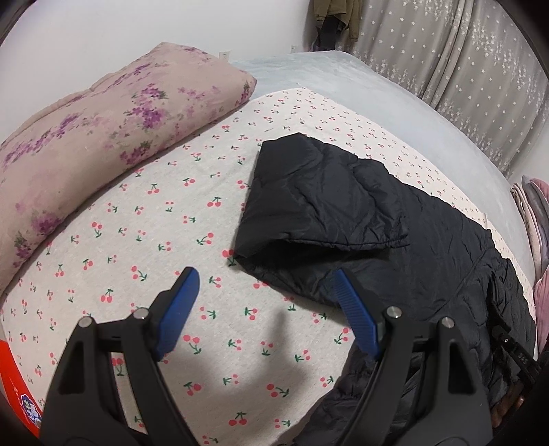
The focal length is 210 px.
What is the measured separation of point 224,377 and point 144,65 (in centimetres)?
44.2

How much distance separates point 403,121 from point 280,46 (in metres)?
1.607

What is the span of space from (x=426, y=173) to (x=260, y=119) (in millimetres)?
327

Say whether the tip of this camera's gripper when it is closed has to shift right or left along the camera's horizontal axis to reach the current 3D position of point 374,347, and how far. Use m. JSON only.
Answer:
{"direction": "right", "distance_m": 0.040}

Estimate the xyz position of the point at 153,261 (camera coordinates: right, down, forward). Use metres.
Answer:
(-0.096, 0.038, 0.158)

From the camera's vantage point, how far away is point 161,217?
0.599 feet

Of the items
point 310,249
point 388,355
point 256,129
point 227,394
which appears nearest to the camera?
point 388,355

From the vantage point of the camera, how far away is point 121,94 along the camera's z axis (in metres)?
0.190

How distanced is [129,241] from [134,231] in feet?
0.037

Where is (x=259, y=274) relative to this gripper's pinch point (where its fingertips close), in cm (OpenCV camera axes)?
(-0.5, 1.2, 3.4)

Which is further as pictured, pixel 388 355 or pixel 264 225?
pixel 264 225

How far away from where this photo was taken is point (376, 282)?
6.56 inches

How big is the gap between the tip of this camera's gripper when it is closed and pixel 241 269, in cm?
4.3

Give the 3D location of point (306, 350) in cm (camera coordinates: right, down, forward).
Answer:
(3.0, 10.3, 13.5)

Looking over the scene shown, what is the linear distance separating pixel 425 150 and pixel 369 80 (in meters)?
0.533

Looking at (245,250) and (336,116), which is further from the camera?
(336,116)

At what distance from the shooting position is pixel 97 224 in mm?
164

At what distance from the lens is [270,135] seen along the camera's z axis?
0.280 m

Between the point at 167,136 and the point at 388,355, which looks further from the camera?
the point at 167,136

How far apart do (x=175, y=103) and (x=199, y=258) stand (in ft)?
0.598

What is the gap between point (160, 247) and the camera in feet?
0.544

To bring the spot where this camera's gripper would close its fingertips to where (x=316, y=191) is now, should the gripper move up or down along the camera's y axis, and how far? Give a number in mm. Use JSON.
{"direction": "up", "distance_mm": 56}

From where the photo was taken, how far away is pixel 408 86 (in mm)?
1621

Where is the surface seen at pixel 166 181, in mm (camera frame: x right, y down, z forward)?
(-108, -38, 208)

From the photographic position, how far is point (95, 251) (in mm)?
149

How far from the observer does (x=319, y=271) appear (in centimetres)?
15.7

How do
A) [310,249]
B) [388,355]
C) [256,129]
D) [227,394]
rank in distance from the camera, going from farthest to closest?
[256,129], [310,249], [227,394], [388,355]
